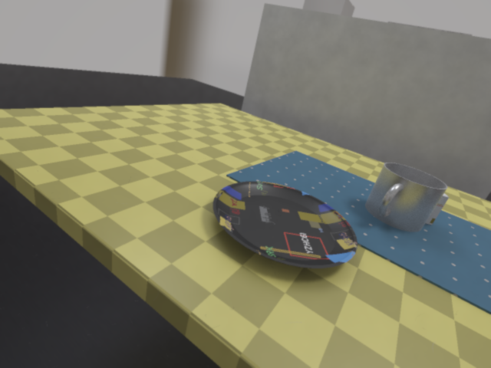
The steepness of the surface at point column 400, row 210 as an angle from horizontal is 89 deg.
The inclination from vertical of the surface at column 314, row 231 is 90 deg.
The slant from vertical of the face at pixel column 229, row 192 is 59 deg.
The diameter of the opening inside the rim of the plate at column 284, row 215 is 162 millimetres.
